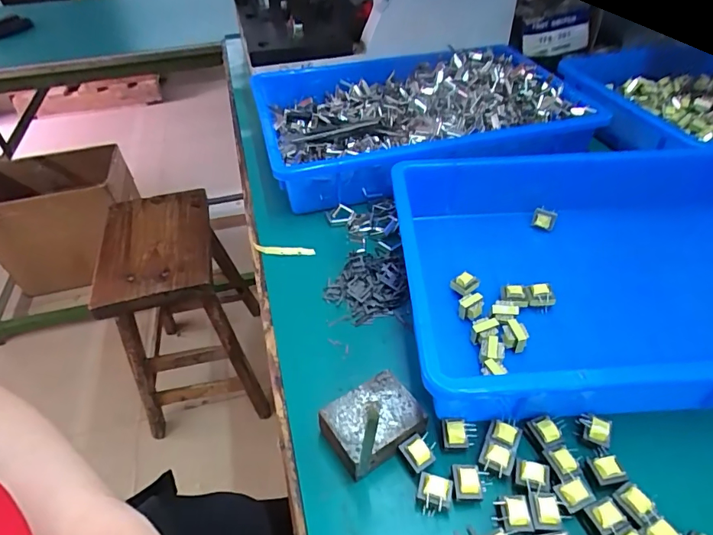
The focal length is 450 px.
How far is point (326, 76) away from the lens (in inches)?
24.03

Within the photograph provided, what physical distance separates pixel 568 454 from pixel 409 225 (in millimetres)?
247

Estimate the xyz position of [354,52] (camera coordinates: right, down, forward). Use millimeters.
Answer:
(-3, -287, 605)

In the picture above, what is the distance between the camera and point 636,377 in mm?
254

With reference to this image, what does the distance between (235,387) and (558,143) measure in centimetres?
83.7

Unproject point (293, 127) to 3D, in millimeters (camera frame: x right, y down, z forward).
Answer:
(-71, -159, 513)

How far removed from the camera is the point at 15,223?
1.218 meters

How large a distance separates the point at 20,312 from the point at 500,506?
5.138ft

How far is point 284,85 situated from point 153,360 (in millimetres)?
649

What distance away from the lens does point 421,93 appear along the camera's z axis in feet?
1.887

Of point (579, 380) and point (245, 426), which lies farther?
point (245, 426)

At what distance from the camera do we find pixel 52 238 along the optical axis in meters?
1.249

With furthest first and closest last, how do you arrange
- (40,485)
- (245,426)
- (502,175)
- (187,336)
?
(187,336) > (245,426) > (502,175) > (40,485)

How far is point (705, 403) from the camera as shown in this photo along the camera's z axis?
11.41 inches

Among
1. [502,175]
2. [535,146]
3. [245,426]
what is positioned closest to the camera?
[502,175]

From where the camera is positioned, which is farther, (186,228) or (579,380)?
(186,228)

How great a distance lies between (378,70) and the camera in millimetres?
619

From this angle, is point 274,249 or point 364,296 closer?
point 364,296

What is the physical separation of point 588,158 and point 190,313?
3.582 ft

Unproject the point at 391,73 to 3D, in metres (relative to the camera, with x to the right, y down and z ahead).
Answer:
(0.047, -0.257, 0.601)

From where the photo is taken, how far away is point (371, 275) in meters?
0.390

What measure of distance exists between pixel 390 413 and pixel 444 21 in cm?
75.5

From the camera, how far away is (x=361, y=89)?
591mm
